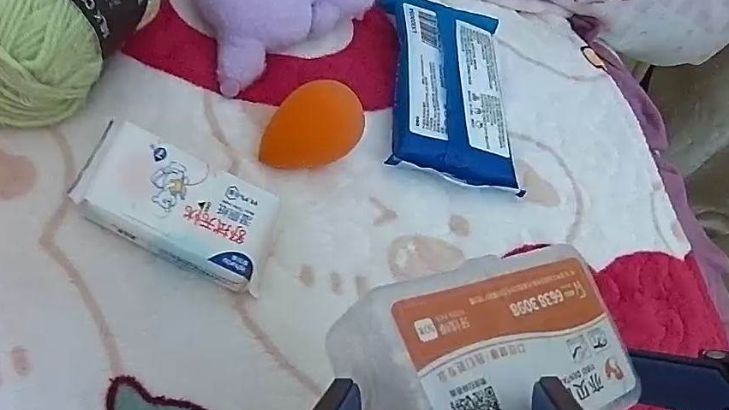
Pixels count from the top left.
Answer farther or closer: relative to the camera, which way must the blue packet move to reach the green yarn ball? Closer
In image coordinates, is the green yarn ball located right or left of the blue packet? Left
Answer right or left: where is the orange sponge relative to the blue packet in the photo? Left
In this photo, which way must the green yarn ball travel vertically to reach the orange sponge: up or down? Down
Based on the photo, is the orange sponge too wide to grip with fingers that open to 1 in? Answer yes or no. Yes
